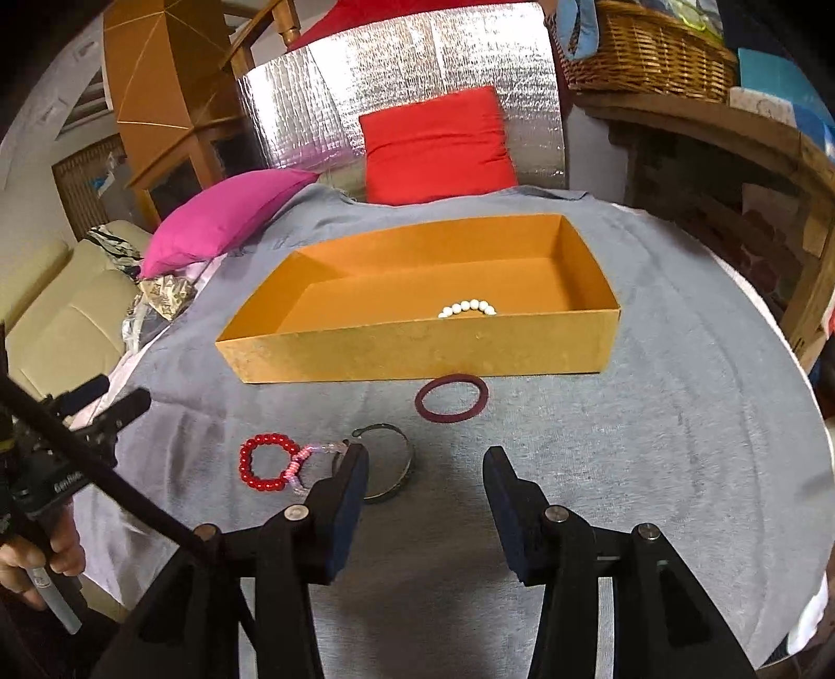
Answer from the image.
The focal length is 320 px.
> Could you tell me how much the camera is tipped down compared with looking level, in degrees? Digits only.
39
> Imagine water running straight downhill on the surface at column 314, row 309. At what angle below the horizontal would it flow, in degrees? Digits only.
1
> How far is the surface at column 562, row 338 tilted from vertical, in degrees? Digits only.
0
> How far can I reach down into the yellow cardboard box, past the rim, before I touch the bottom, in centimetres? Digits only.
6.0
